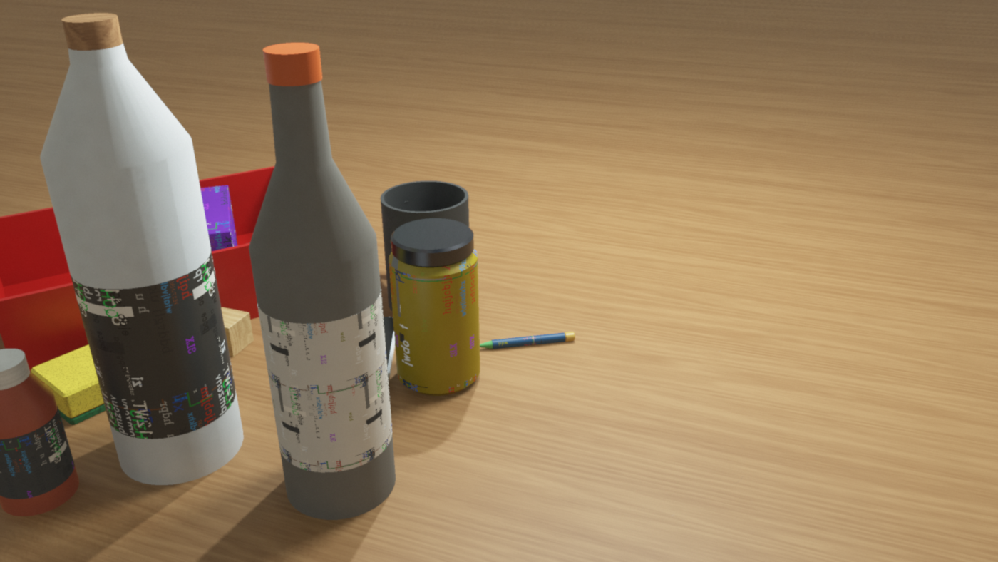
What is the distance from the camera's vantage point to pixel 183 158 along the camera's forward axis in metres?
0.53

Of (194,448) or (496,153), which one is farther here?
(496,153)

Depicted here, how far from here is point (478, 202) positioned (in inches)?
42.40

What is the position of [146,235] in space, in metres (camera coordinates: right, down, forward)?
(-0.215, -0.028, 0.525)

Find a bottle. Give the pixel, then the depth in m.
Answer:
(320, 307), 0.500 m

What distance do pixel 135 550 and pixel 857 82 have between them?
1.48m

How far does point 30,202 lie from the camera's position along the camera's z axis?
3.576 feet

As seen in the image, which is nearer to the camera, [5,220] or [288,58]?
[288,58]

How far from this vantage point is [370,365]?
1.760 feet

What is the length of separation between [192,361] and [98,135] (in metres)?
0.16

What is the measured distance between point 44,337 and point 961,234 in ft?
3.10

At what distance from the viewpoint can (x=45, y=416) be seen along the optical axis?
22.13 inches

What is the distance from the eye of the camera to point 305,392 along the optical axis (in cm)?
52.6

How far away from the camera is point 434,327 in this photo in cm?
66.4

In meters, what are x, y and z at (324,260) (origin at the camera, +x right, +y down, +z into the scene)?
(-0.099, -0.012, 0.490)

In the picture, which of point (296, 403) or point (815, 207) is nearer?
point (296, 403)

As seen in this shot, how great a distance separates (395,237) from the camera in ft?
2.16

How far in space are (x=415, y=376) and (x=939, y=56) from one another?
1560 millimetres
